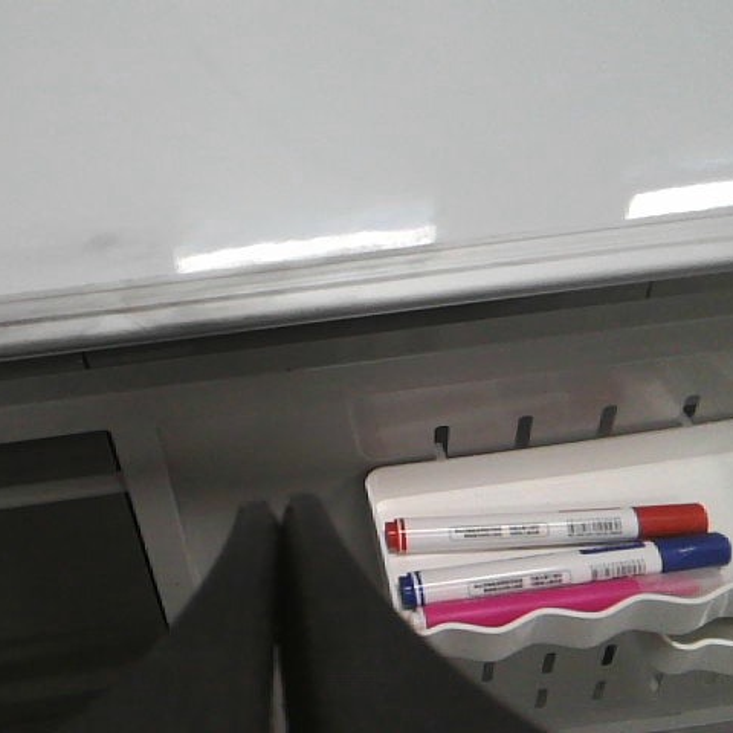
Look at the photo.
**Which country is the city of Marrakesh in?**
Marrakesh is in Morocco.

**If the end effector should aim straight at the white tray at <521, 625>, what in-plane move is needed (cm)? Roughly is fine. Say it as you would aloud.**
ten centimetres right; fourteen centimetres down

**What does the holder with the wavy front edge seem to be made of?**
It seems to be made of white plastic.

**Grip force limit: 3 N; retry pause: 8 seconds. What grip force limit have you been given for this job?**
The grip force limit is 3 N.

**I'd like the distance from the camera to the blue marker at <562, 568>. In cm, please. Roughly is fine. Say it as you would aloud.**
thirty-three centimetres

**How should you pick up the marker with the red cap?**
Grip it gently around the middle of its barrel and lift it straight out, so the cap isn't pulled off.

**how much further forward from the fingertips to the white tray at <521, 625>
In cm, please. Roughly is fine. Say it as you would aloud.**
fifteen centimetres

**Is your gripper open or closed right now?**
It looks closed, with the two dark fingers close together.

